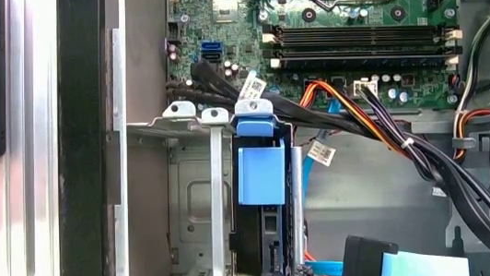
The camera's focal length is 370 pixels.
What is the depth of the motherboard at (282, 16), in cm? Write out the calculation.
True size ≈ 24.4 cm
Opposite edges: (168, 16), (457, 16)
Apparent size = 457 − 168 = 289 px
Distance = focal length × true size ÷ apparent size = 370 × 24.4 ÷ 289 = 31.2 cm
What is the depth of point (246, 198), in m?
0.165
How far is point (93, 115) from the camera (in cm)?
15.0
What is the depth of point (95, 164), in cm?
15.0
